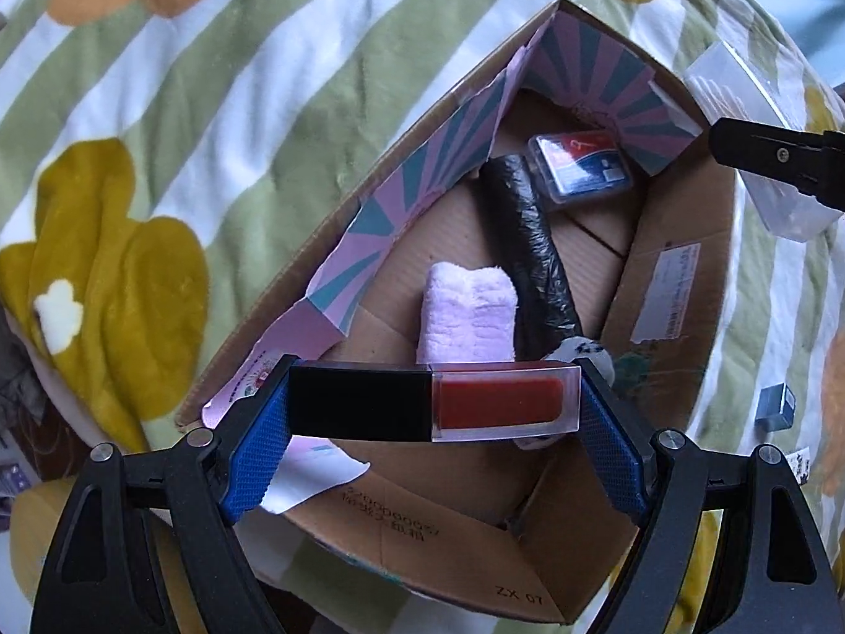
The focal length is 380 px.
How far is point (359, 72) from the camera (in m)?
0.27
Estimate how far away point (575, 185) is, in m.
0.27
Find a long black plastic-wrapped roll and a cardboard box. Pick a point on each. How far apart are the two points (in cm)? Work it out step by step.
Long black plastic-wrapped roll: pixel (528, 255), depth ≈ 25.5 cm
Cardboard box: pixel (545, 523), depth ≈ 17.3 cm
Difference in the image plane ≈ 15.1 cm
Depth difference = 25.5 - 17.3 = 8.2 cm
Straight-line distance = sqrt(difference in the image plane^2 + depth difference^2) = sqrt(15.1^2 + 8.2^2) = 17.2 cm
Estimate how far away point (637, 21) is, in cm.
34.5
